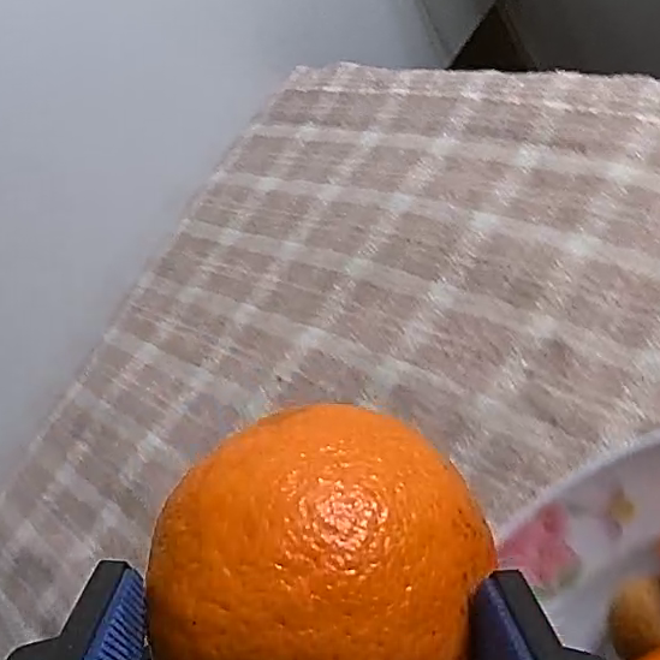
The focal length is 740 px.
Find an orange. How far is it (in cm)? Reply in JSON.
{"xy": [319, 556], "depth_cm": 10.9}
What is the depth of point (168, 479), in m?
0.333
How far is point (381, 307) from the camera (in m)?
0.312
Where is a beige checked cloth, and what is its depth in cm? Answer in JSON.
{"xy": [539, 267], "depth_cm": 27.3}
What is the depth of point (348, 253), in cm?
33.9
